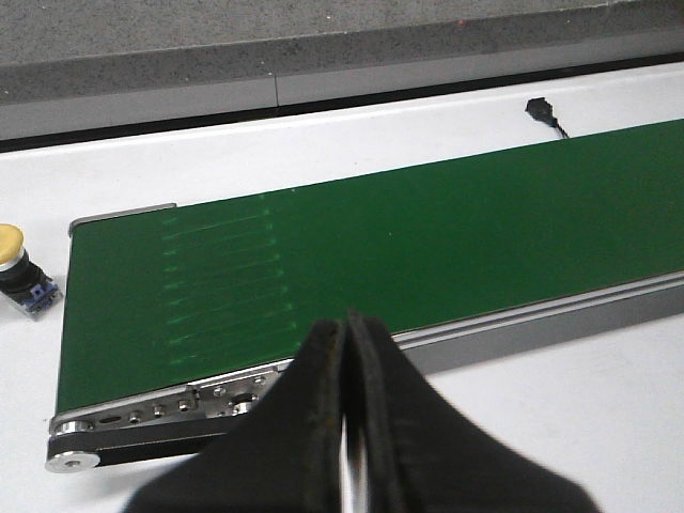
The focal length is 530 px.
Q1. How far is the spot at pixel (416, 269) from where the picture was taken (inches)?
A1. approx. 15 inches

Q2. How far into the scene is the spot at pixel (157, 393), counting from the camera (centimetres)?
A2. approx. 31 centimetres

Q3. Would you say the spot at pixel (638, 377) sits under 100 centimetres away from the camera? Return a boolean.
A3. true

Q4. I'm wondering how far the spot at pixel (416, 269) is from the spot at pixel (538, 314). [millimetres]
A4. approx. 89 millimetres

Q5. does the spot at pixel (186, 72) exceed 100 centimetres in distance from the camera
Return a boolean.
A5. false

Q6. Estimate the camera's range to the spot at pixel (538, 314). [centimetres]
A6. approx. 37 centimetres

